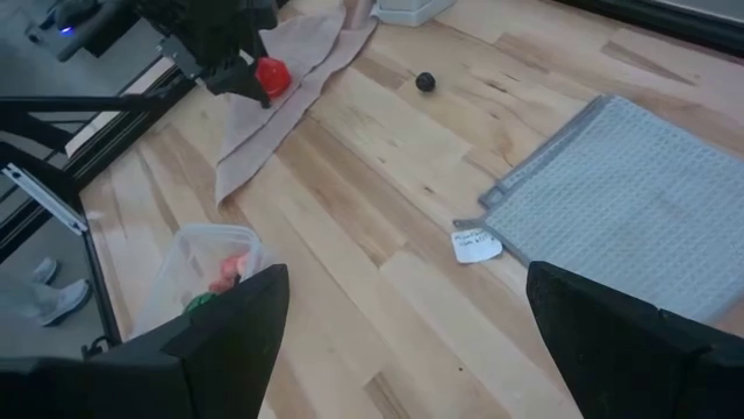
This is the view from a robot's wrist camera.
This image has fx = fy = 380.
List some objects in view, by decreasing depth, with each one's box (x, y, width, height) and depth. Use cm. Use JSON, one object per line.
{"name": "pink cloth", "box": [215, 0, 162, 205], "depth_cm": 62.3}
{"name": "black ball", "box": [415, 72, 21, 20], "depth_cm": 48.9}
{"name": "clear plastic container", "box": [129, 225, 143, 113], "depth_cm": 45.3}

